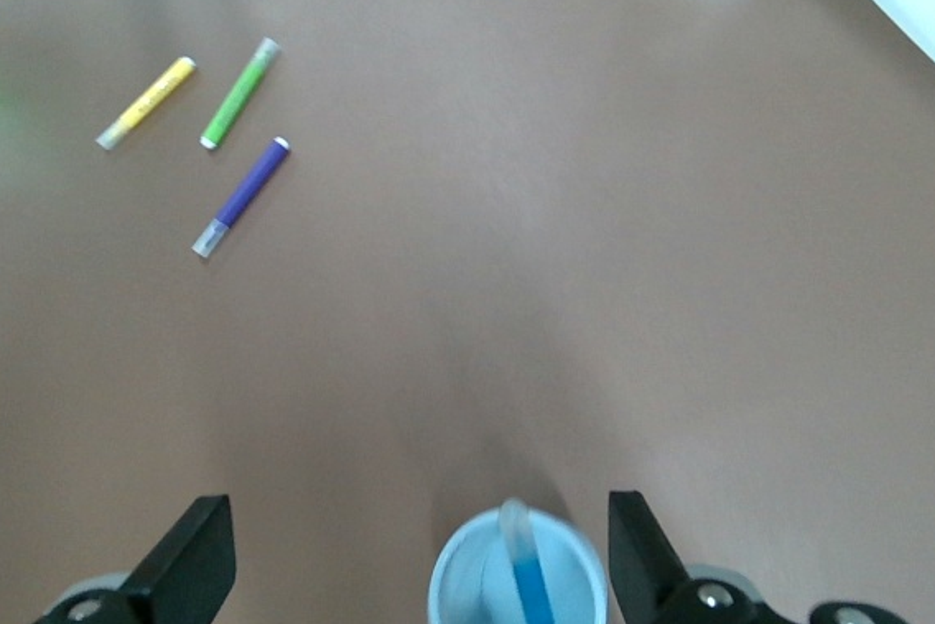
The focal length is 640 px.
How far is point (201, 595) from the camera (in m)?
0.13
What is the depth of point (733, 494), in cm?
39.1
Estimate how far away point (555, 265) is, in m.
0.48
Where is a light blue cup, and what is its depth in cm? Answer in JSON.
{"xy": [476, 614], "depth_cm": 38.0}
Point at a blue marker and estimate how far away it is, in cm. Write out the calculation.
Location: (279, 152)
Endpoints: (199, 255), (285, 141)
Apparent span = sqrt((285 - 199)^2 + (255 - 141)^2) = 143 px
Actual span: about 13.2 cm
Depth = focal length * actual span / apparent span = 640 * 13.2 / 143 = 59.1 cm
